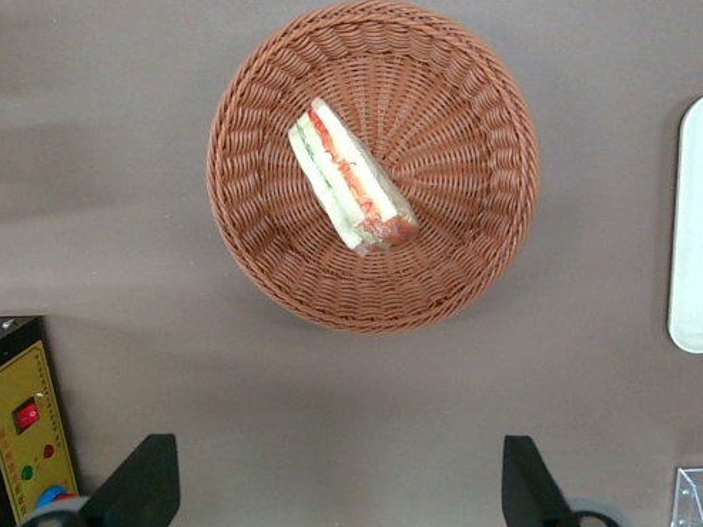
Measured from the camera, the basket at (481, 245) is 0.52 metres away.
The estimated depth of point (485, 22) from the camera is 0.49 metres.
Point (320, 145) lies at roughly 0.48 metres from the camera.
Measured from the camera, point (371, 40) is 0.48 metres away.
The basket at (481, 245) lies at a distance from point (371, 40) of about 0.21 metres.
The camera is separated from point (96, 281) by 0.60 metres.
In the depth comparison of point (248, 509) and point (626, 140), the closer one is point (626, 140).
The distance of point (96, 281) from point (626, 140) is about 0.55 metres.
